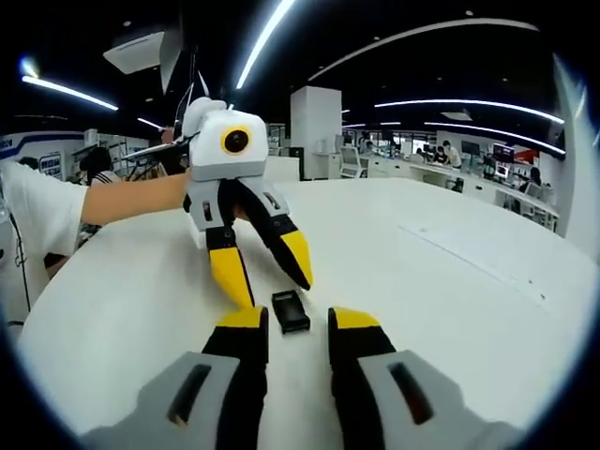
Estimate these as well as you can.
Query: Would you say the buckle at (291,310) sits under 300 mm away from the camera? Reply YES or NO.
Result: YES
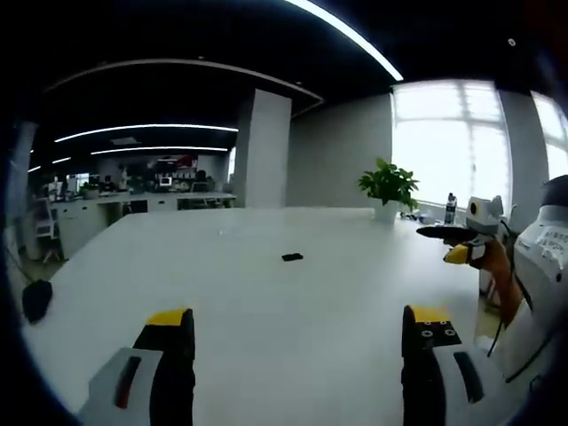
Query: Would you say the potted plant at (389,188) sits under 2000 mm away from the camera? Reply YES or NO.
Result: YES
